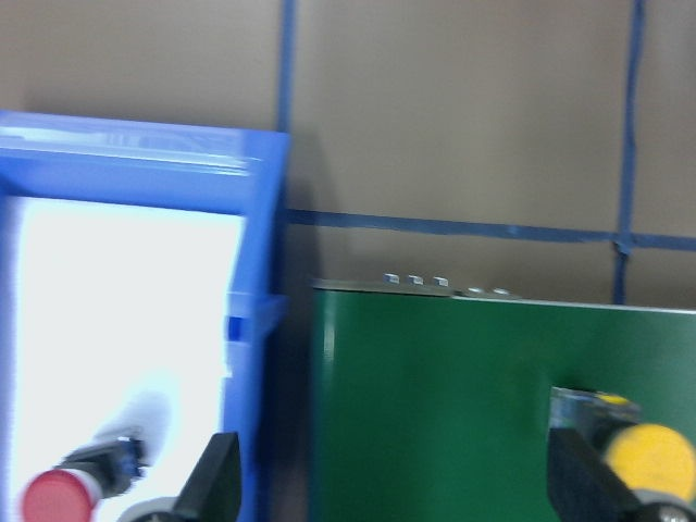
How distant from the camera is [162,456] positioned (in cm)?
32.4

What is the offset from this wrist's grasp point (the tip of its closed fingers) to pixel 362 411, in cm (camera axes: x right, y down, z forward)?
(-0.6, 2.7, 12.5)

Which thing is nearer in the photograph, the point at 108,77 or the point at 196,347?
the point at 196,347

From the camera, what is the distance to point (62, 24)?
1.158ft

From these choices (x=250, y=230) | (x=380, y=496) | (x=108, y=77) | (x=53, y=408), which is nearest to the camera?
(x=250, y=230)

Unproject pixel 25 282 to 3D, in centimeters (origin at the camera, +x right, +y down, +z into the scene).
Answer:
(-20.9, 1.2, 32.3)

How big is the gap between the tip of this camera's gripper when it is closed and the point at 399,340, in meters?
0.126

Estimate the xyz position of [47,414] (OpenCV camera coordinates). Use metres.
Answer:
(-0.195, 0.098, 0.323)

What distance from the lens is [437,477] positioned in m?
0.285

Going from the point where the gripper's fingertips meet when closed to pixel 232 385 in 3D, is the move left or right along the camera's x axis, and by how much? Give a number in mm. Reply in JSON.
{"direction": "left", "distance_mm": 64}

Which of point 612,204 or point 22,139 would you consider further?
point 612,204

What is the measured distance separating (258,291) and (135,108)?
202 mm

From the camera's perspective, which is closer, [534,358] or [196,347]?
[534,358]

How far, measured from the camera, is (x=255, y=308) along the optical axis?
0.737 ft

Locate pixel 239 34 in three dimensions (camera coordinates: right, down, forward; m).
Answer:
(-0.078, -0.161, 0.354)

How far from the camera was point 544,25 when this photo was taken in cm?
35.7

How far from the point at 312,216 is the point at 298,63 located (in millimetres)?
108

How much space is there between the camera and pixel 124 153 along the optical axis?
28.9cm

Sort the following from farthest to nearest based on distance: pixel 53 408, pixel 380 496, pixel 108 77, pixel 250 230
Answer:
pixel 108 77, pixel 53 408, pixel 380 496, pixel 250 230

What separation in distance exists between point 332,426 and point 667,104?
0.321 m

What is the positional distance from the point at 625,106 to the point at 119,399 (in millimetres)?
399

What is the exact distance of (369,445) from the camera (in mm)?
285

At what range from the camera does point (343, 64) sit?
0.355 meters

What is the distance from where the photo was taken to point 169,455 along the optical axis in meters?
0.324

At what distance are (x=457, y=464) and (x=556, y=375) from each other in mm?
76

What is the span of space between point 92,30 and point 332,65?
0.170 metres

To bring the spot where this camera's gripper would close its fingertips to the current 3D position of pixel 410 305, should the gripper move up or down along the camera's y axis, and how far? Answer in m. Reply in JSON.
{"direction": "up", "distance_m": 0.034}
